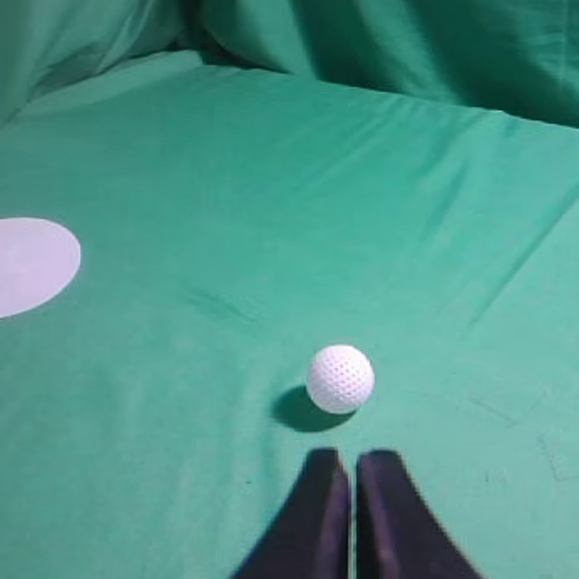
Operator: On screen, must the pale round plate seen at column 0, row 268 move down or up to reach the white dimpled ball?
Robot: down
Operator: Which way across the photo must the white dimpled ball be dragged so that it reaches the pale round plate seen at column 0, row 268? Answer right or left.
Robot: left
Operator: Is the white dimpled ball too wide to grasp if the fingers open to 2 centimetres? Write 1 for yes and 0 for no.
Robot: 1
